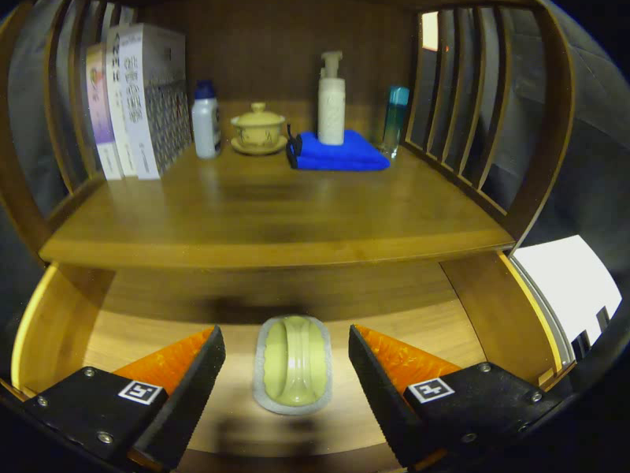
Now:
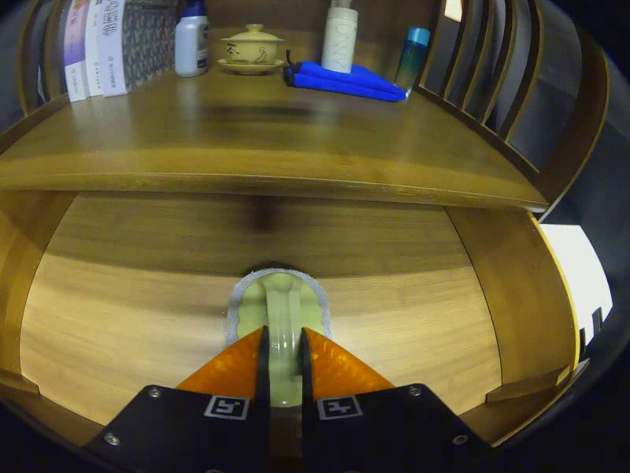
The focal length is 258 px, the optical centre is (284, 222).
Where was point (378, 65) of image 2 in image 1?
[367, 126]
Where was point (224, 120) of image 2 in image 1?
[242, 205]
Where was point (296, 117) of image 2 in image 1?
[301, 199]
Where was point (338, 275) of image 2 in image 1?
[342, 319]
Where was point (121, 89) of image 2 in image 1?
[154, 175]
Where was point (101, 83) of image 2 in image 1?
[135, 167]
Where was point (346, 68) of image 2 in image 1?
[339, 140]
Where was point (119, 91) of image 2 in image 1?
[152, 176]
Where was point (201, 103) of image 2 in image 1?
[222, 190]
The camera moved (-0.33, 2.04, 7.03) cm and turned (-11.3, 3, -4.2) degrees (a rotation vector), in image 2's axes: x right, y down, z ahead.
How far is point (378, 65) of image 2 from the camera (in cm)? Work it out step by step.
In image 1: (367, 126)
Lens distortion: too large to triangulate
Depth ≈ 34.8 cm
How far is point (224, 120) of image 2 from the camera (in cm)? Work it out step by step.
In image 1: (242, 205)
Lens distortion: too large to triangulate
Depth ≈ 16.5 cm
